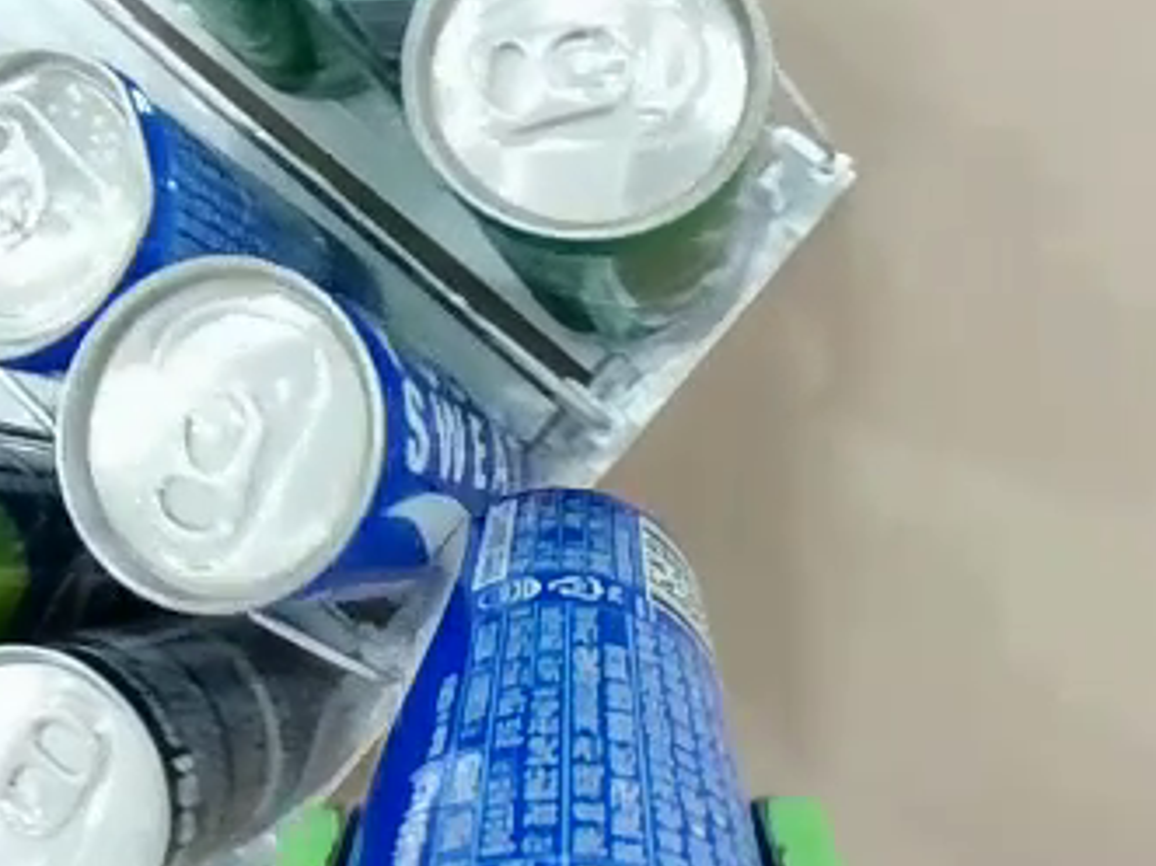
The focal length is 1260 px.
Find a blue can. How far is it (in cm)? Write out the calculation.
Pixel: (256, 452)
Edge pixels: (130, 583), (382, 331)
Apparent size = √((382 − 130)² + (583 − 331)²) = 356 px
Real size ≈ 5.3 cm
Depth = focal length × real size / apparent size = 1260 × 5.3 / 356 = 18.8 cm
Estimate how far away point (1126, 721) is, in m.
0.299
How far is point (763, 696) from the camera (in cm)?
30.9
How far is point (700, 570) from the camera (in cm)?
31.2
